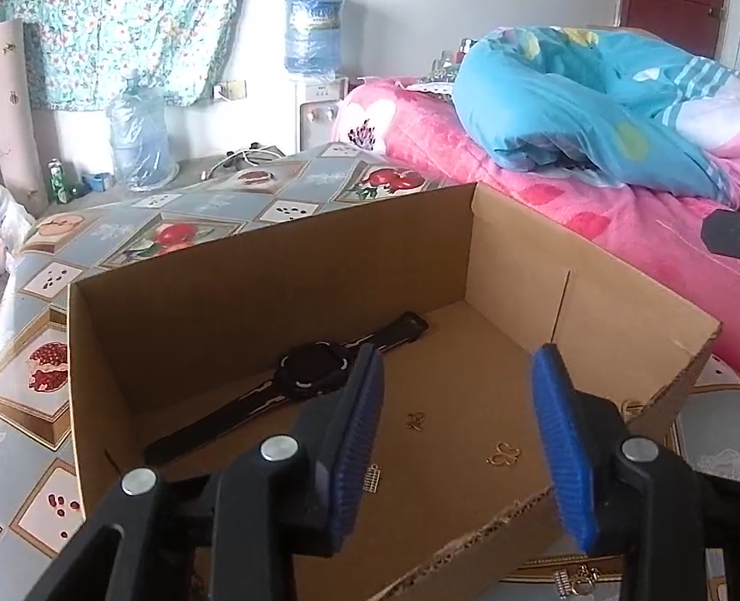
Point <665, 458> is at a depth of 2.7 inches.
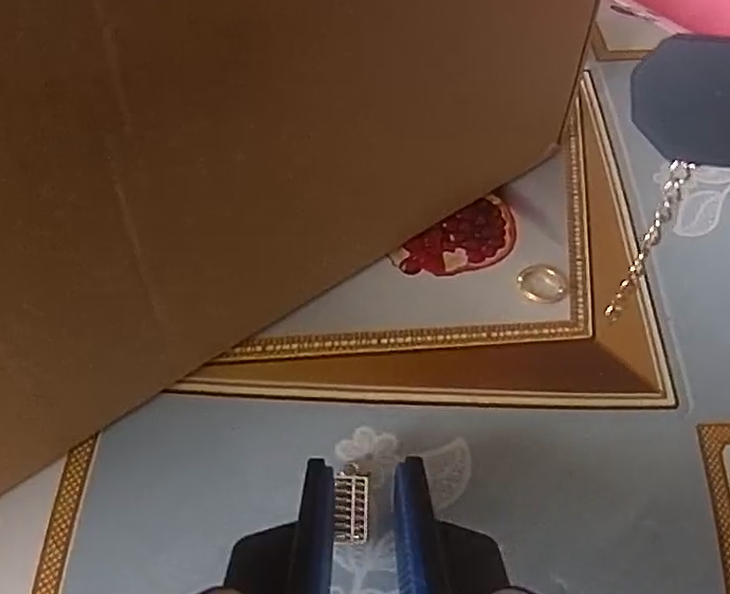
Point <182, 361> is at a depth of 5.5 inches.
